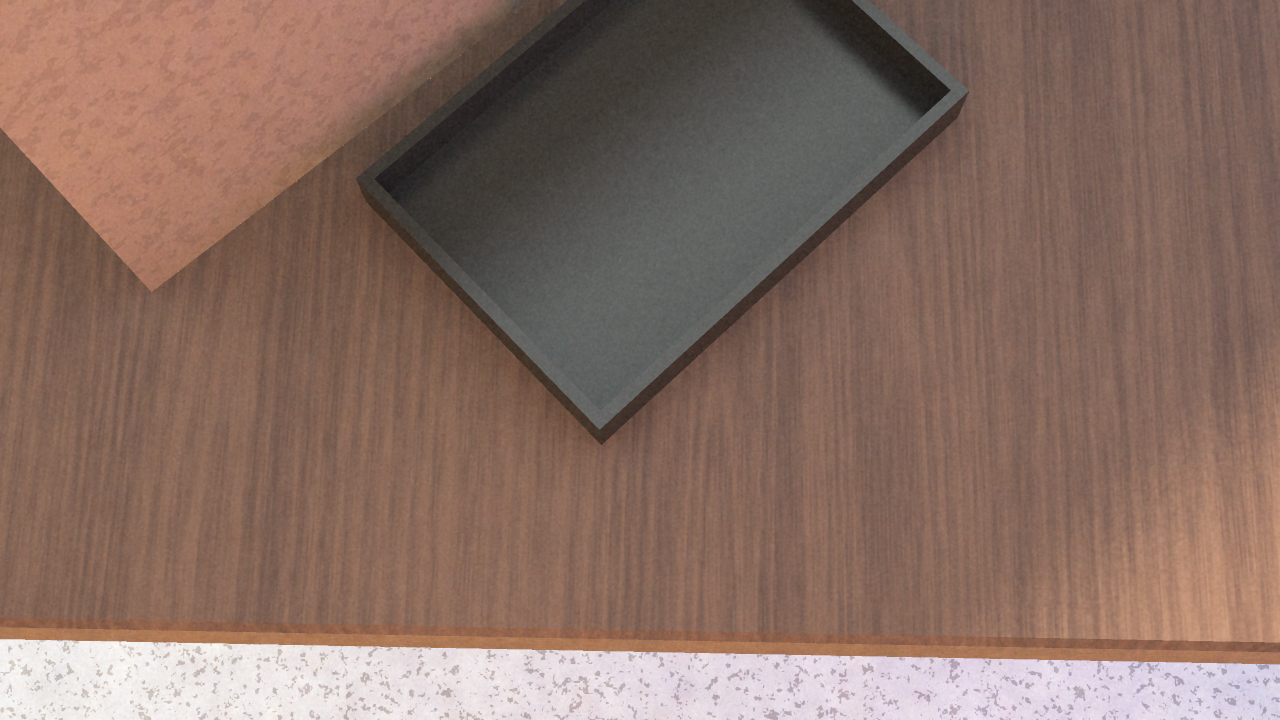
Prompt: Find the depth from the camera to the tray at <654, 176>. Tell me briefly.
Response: The scene depth at the tray at <654, 176> is 393 mm.

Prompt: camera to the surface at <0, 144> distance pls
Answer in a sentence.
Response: The range from the camera to the surface at <0, 144> is 399 mm.

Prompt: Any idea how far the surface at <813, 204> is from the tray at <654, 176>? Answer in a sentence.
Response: distance from the surface at <813, 204> to the tray at <654, 176> is roughly 39 mm

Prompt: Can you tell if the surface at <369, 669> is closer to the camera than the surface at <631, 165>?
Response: No

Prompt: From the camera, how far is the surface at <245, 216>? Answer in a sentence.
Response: The range from the camera to the surface at <245, 216> is 392 mm.

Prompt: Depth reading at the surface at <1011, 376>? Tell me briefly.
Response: The surface at <1011, 376> sits 381 mm from the camera.

